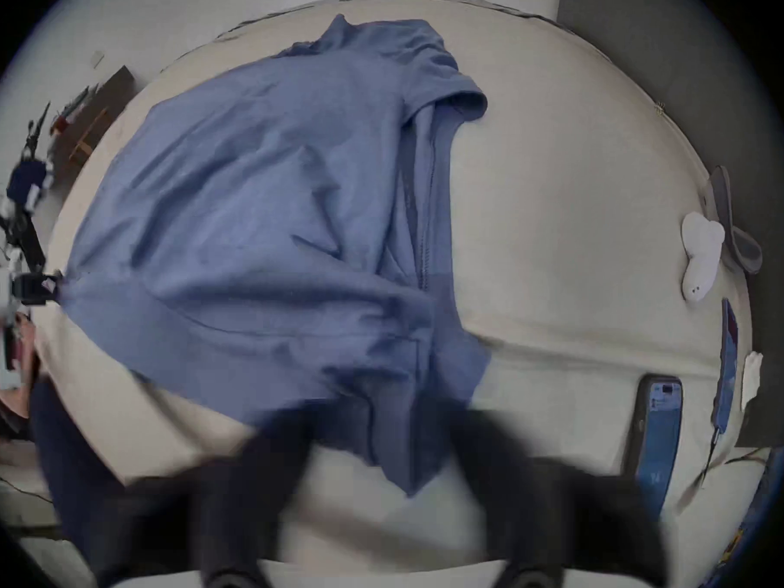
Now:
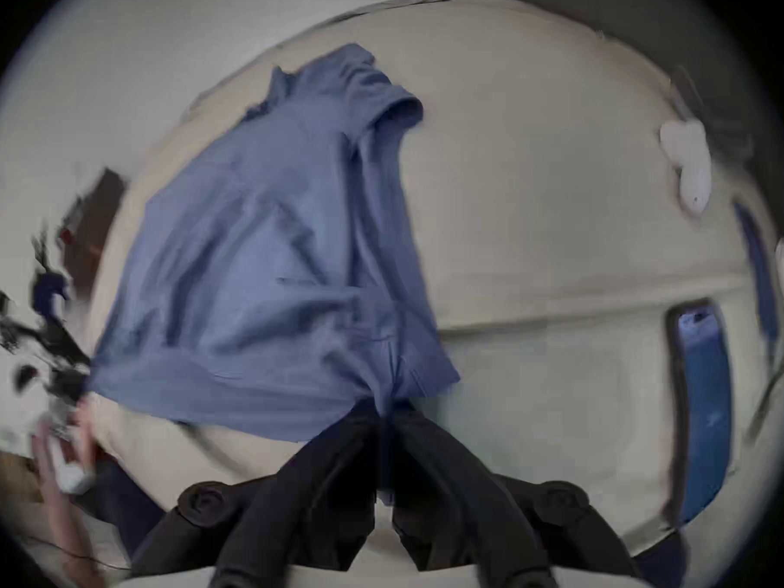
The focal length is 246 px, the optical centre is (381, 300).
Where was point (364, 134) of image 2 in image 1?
[424, 108]
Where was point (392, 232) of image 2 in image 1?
[431, 214]
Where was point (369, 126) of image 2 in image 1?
[431, 102]
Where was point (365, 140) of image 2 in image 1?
[424, 115]
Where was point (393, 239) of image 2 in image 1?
[430, 222]
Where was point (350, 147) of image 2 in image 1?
[406, 114]
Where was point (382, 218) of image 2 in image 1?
[424, 196]
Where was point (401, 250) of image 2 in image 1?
[436, 235]
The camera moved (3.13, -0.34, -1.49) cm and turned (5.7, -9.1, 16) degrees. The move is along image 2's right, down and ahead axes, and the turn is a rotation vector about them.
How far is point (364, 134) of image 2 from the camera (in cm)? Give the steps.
Same point in image 1: (424, 108)
Lens distortion: too large to triangulate
Depth by eye ≈ 17.2 cm
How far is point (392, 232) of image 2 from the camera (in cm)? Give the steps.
Same point in image 1: (431, 214)
Lens distortion: small
Without the rotation = (431, 214) rotated by (-5.7, 9.1, -16) degrees = (448, 222)
Disparity in x = 448 − 392 = 56 px
Pixels from centre = 448 − 381 = 67 px
Depth = (focal length × move right − pixels from centre × move ahead) / disparity = (246 × 3.13 − 67 × (-1.49)) / 56 = (769.98 − (-99.83)) / 56 = 869.81 / 56 = 15.5 cm
